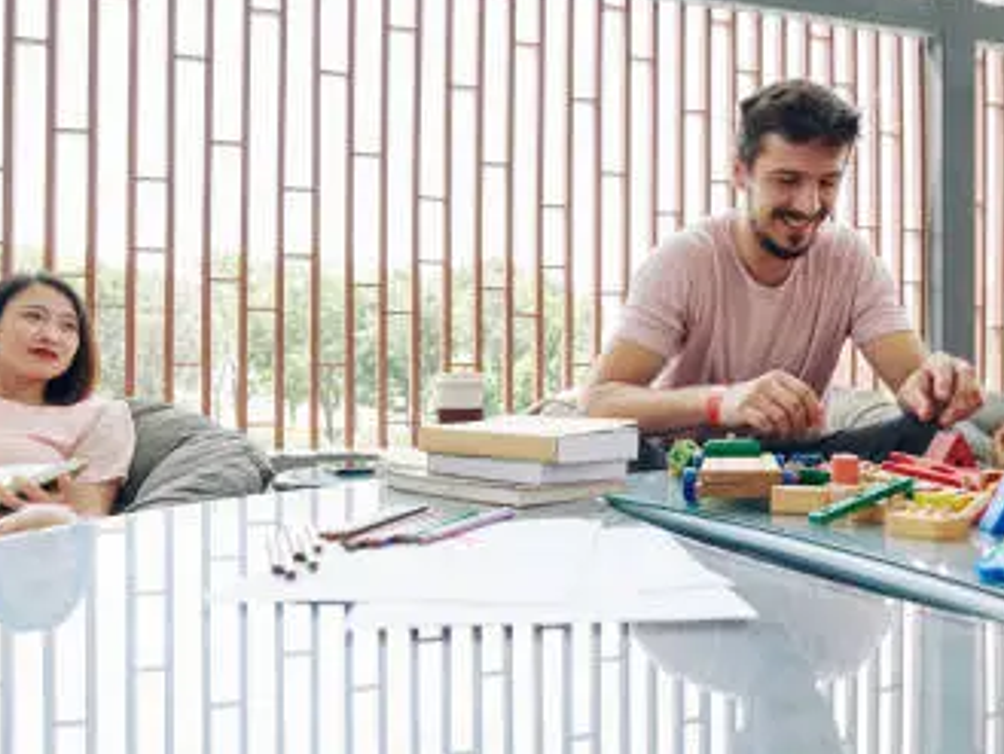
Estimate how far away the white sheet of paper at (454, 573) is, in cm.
83.9
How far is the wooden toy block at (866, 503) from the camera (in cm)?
110.9
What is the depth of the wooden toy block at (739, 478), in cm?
131.1
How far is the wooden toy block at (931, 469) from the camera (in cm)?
125.3
